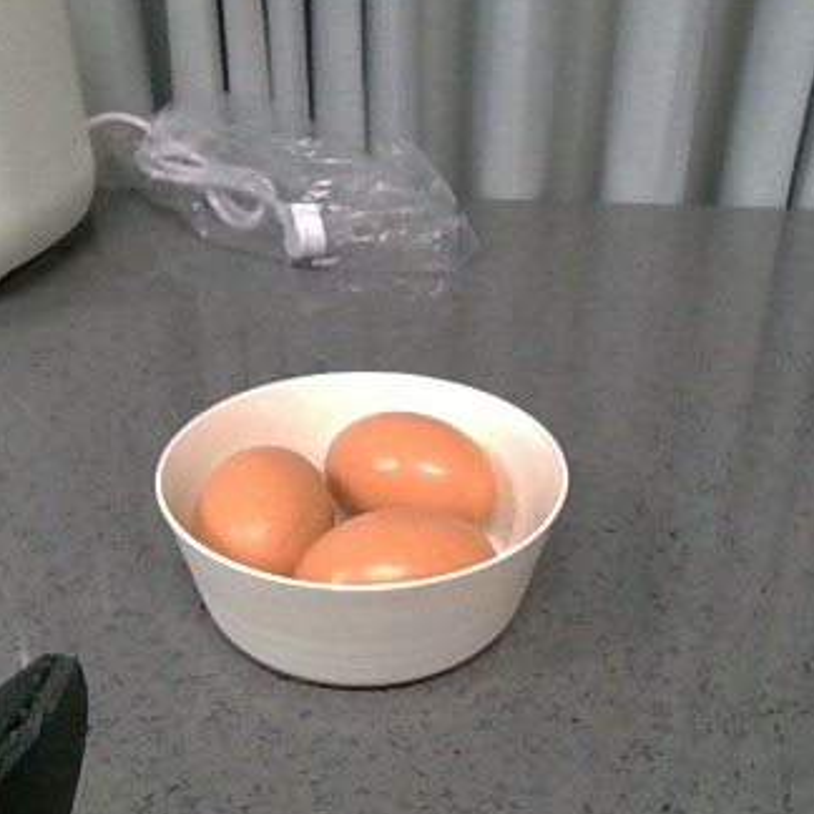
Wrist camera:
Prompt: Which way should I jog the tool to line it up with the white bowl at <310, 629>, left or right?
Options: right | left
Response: left

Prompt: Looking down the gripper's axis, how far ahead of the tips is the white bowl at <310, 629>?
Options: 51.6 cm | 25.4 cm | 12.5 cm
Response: 12.5 cm

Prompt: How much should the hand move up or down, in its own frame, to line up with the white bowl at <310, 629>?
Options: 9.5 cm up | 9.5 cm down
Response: 9.5 cm down

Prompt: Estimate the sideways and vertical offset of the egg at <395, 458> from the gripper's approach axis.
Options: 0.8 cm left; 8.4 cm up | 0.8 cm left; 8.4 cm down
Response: 0.8 cm left; 8.4 cm down

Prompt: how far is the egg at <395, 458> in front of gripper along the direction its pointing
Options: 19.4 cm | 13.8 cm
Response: 19.4 cm

